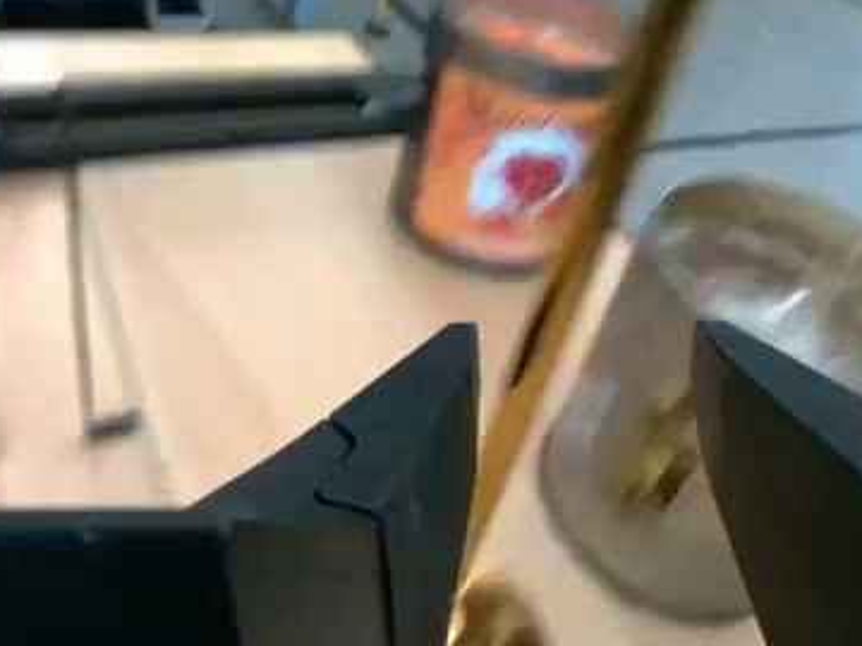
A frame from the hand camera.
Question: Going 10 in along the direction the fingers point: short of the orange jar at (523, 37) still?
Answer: no

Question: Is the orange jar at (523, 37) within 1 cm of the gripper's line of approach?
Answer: no

